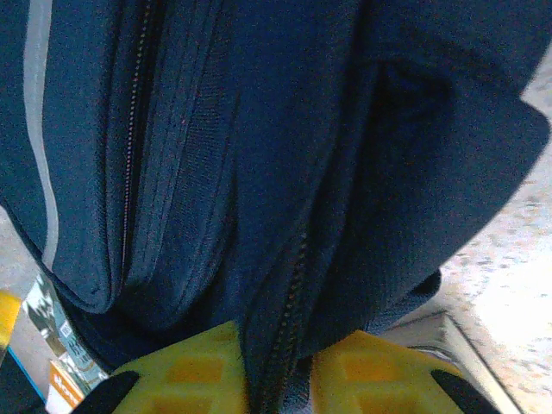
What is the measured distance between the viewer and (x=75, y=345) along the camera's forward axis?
396 mm

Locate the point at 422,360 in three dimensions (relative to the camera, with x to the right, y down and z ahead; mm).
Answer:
(29, 30, 66)

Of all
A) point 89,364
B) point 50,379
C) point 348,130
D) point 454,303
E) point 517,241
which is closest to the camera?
point 348,130

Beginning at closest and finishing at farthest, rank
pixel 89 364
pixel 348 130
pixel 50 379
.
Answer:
pixel 348 130 → pixel 89 364 → pixel 50 379

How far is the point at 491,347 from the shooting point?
0.148 m

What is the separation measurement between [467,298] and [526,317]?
0.071 feet

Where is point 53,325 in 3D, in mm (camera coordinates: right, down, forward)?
(-276, 142, 412)

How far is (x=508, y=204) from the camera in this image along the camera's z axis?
5.00 inches

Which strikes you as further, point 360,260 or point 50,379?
point 50,379

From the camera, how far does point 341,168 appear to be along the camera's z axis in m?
0.067

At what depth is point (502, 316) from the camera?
14.1cm

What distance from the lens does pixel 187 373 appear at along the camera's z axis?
0.068 meters

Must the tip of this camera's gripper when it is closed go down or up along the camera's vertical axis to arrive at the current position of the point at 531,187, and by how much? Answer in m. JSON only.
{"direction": "up", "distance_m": 0.043}

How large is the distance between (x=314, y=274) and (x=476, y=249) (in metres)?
0.104

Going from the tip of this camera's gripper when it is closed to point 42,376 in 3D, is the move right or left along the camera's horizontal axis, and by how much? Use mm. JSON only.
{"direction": "left", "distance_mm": 381}

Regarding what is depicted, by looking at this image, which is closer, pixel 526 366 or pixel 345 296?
pixel 345 296

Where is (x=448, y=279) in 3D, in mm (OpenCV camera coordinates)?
(76, 31, 148)

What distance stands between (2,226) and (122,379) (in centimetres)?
46.2

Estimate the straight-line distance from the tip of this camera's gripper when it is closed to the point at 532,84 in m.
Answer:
0.115

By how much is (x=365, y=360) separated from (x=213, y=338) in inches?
1.33

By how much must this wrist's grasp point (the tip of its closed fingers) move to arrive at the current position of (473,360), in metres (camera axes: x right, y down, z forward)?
(0.083, 0.030, 0.051)

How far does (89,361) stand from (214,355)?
0.409 m

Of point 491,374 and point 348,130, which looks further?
point 491,374

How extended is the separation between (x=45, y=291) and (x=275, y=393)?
42.4 cm

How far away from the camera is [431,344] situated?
140 millimetres

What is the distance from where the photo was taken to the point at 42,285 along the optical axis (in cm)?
38.5

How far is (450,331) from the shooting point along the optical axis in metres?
0.145
